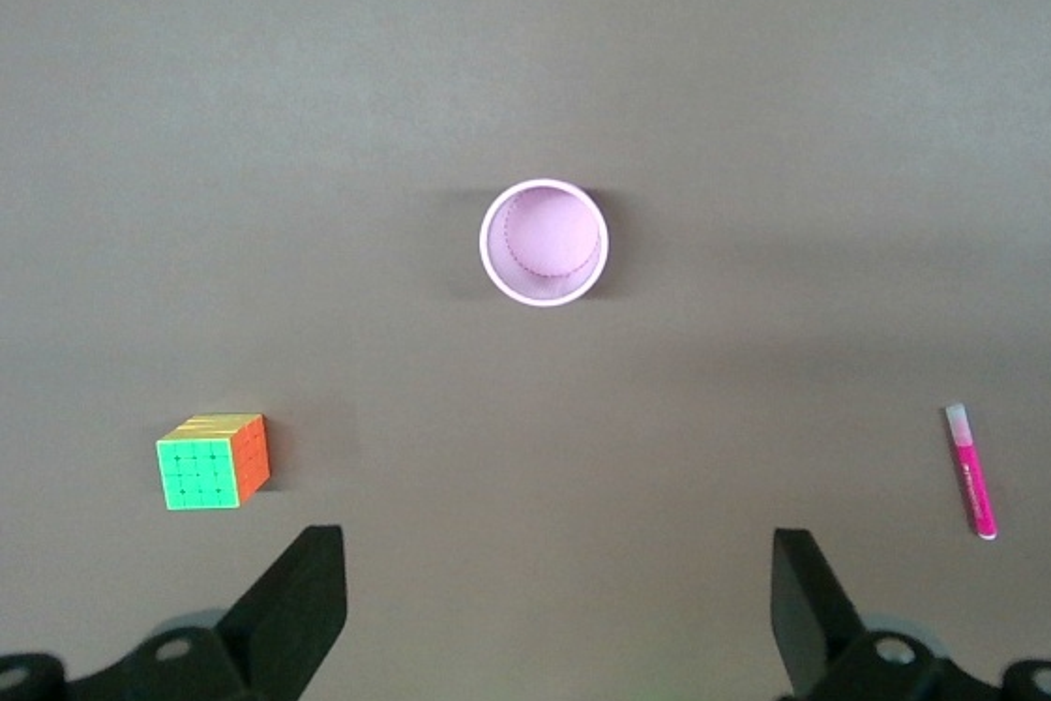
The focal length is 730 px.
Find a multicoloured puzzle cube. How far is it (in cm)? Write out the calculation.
Position in the image: (214, 463)
Edges: (210, 414), (216, 506)
Span in pixels = √((216 - 210)² + (506 - 414)²) = 92 px
Actual span ≈ 7.9 cm
Distance = focal length × actual span / span in pixels = 730 × 7.9 / 92 = 62.7 cm
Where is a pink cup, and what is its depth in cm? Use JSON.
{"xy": [544, 238], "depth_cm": 59.4}
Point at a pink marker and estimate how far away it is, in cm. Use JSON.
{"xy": [963, 441], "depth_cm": 63.9}
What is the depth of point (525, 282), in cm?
56.5
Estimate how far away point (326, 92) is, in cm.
58.2
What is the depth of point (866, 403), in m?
0.636
